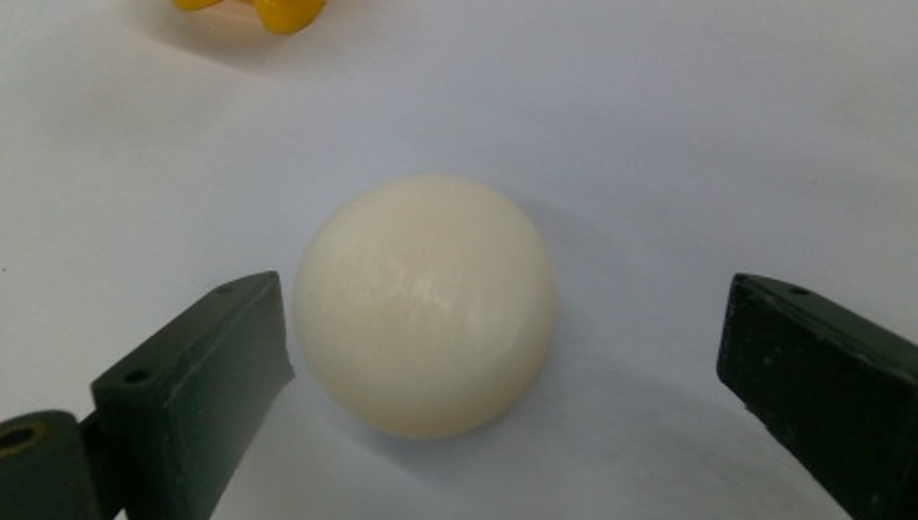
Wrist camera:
is the white ball over 16 centimeters wide
1) Yes
2) No
2
